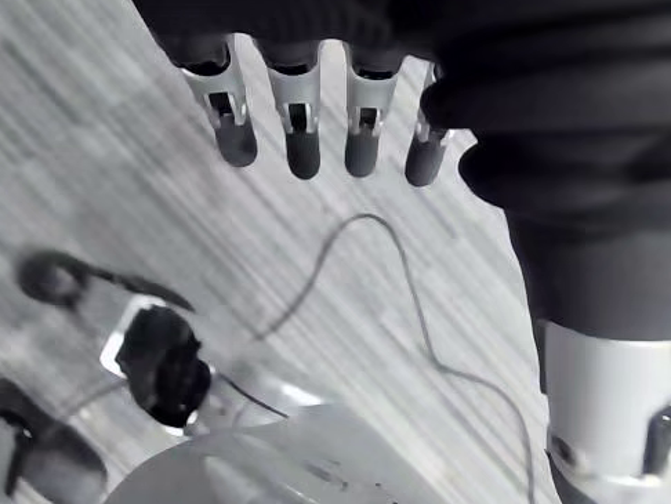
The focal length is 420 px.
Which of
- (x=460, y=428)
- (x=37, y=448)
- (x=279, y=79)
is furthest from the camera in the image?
(x=460, y=428)

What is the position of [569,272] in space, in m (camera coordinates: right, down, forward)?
(0.039, 0.004, 0.069)

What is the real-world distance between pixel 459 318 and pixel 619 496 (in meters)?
0.49

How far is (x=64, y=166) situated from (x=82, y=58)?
14.1cm

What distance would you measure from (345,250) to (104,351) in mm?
323

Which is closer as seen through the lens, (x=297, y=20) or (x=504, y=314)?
(x=297, y=20)

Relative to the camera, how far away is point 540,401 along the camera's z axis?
0.62m

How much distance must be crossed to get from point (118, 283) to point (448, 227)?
453mm

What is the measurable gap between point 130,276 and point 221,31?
0.46m

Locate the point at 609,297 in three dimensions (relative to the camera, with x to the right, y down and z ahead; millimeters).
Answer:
(46, 8, 70)

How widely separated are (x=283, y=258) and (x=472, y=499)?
0.43 metres

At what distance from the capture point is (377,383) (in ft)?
1.81

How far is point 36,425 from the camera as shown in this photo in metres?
0.44

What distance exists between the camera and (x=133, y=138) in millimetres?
523

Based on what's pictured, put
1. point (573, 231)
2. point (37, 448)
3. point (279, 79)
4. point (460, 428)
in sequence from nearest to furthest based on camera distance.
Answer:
point (573, 231) → point (279, 79) → point (37, 448) → point (460, 428)

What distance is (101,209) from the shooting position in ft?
1.63

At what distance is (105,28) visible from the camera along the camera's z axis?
537mm

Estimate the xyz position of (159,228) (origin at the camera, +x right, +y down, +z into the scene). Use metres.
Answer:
(-0.218, -0.028, 0.511)

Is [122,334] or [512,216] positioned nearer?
[512,216]

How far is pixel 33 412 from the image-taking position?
17.46 inches

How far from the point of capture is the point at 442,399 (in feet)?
1.88

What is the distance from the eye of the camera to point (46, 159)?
0.49 meters

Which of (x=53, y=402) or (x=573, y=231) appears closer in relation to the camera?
(x=573, y=231)
